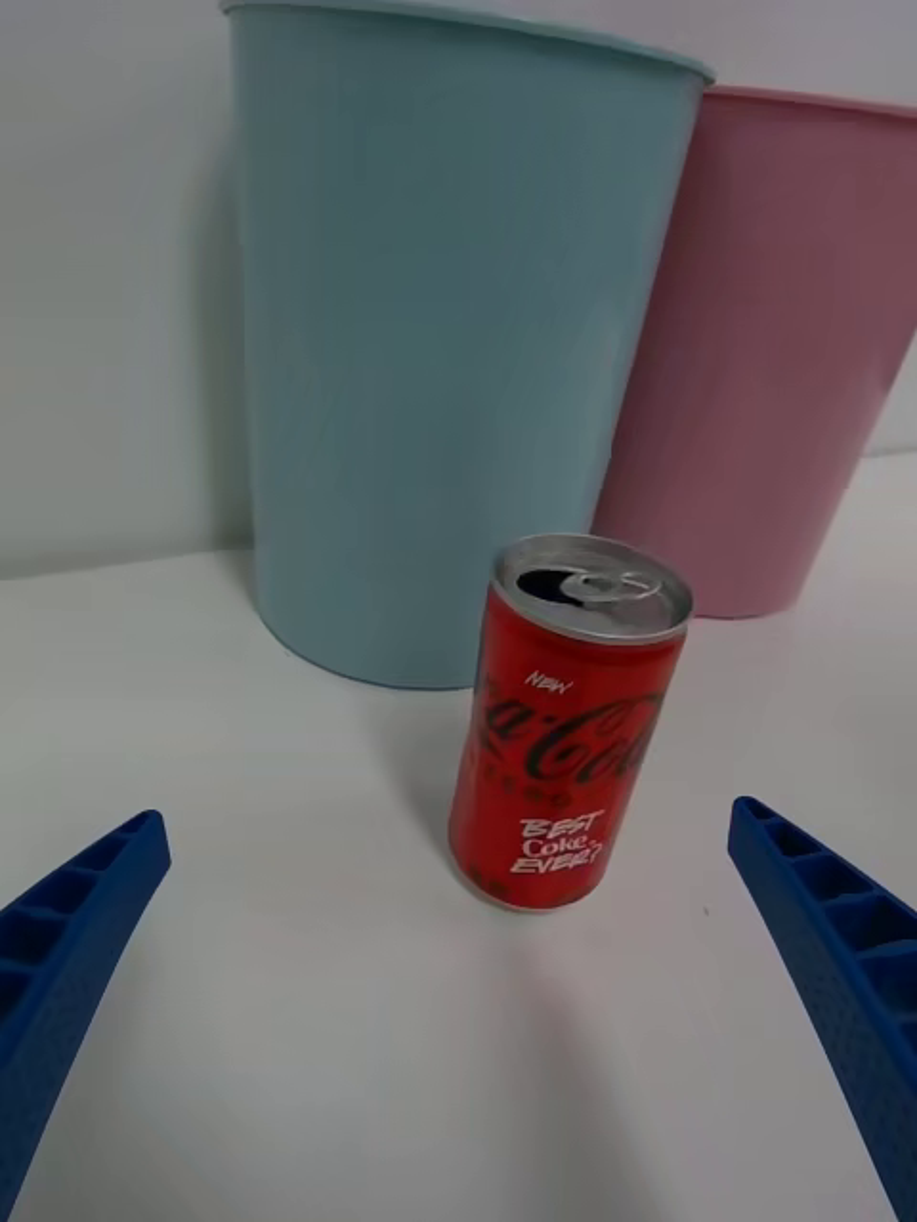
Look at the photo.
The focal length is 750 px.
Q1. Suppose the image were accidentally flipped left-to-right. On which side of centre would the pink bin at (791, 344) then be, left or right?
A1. left

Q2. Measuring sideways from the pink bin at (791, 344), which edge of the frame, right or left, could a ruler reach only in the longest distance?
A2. left

